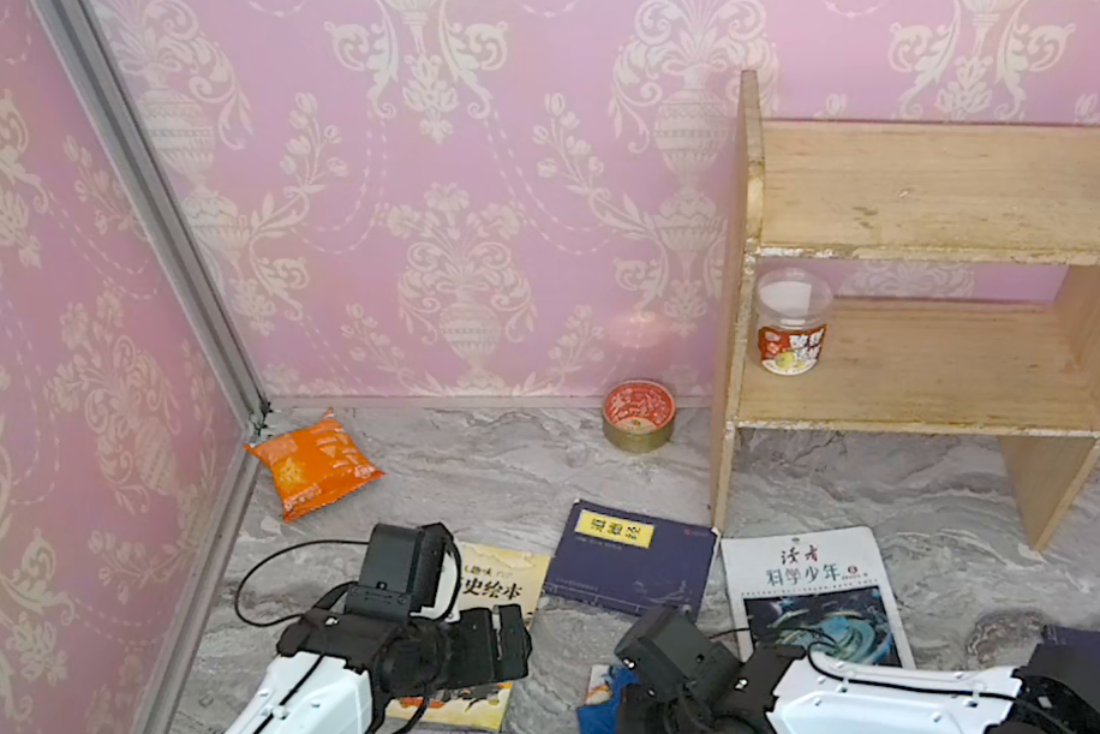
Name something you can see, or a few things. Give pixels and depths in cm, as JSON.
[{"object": "white red cup", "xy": [794, 306], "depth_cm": 94.5}, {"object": "orange snack bag", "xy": [314, 469], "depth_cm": 111.2}]
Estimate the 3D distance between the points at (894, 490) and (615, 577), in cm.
38.1
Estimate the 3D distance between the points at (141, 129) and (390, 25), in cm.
30.8
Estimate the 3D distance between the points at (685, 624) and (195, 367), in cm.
78.5
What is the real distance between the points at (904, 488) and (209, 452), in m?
0.91
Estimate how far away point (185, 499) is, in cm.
110.7
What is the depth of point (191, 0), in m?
0.87
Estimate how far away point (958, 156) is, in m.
0.85
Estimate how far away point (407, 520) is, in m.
1.11
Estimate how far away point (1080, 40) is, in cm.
89.0
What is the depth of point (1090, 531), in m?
1.10
